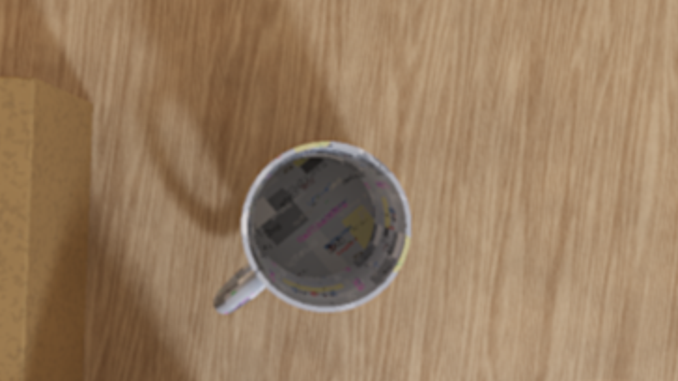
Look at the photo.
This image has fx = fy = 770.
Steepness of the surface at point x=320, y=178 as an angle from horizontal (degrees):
0
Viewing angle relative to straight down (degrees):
5
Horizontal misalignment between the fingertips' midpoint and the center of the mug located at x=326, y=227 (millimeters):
26
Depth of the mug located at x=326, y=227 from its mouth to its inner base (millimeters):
91
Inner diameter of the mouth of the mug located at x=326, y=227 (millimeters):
68
